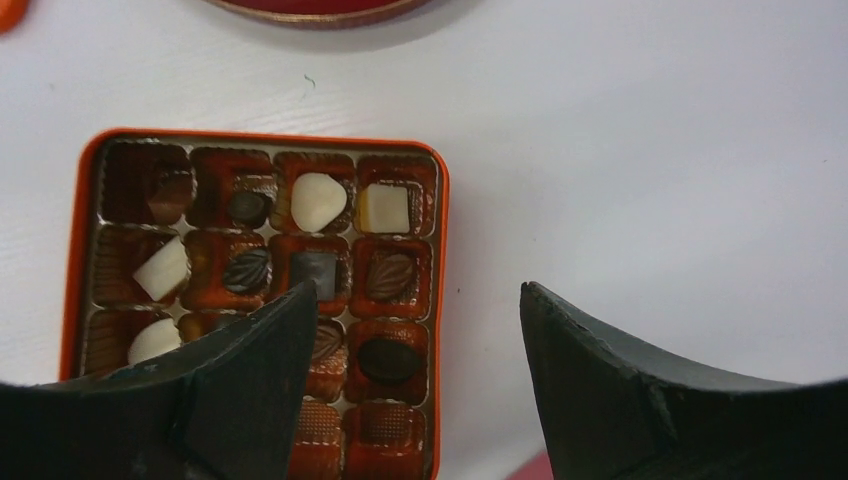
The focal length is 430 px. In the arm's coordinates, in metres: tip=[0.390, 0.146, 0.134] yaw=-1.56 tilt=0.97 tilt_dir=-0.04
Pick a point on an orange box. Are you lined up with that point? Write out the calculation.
Orange box: pixel (160, 177)
Spot straight below the gripper: (405, 284)
Gap right in the picture ~ -0.131 m
Gap up in the picture ~ 0.057 m
Picture right, in the arm's axes = (cos(yaw), sin(yaw)) = (cos(-1.56), sin(-1.56)) = (0.011, -1.000)
Picture up, in the arm's axes = (-sin(yaw), cos(yaw)) = (1.000, 0.011)
Move = gap right * picture right + gap up * picture up = -0.131 * (0.011, -1.000) + 0.057 * (1.000, 0.011) = (0.056, 0.132) m
Target = tip + move = (0.390, 0.146) + (0.056, 0.132) = (0.446, 0.278) m
Distance to move = sqrt(0.056**2 + 0.132**2) = 0.143 m
Lined up (within 0.02 m)? 0.143 >= 0.02, so no
